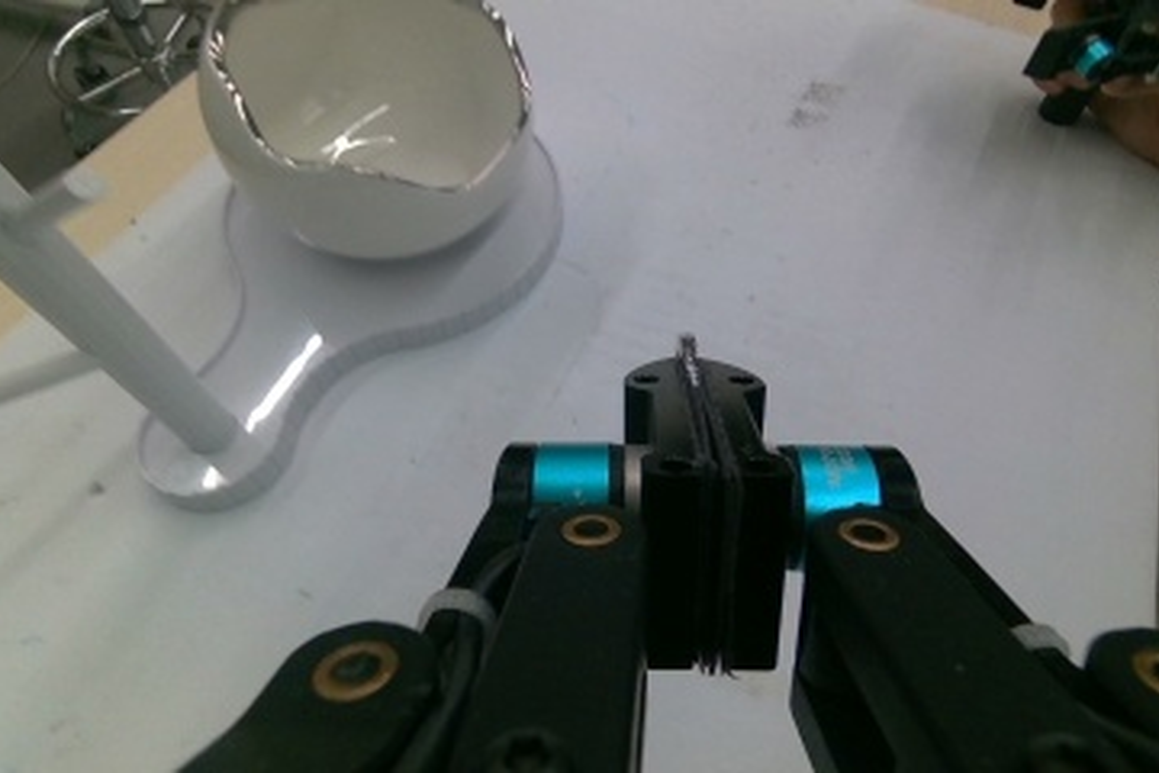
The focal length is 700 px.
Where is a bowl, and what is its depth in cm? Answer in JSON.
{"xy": [368, 91], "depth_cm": 33.5}
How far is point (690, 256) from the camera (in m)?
0.36
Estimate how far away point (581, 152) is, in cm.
39.5
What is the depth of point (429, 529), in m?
0.28
